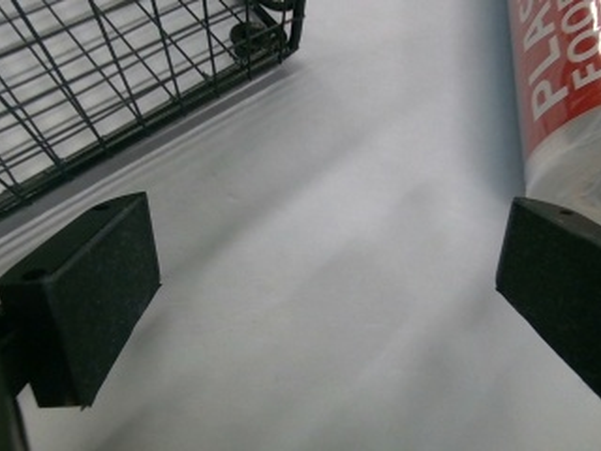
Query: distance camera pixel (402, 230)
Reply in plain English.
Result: Its depth is about 15.4 cm.
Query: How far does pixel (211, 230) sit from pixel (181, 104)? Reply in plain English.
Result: My estimate is 5.3 cm.
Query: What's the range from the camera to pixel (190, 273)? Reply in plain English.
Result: The depth is 14.1 cm.
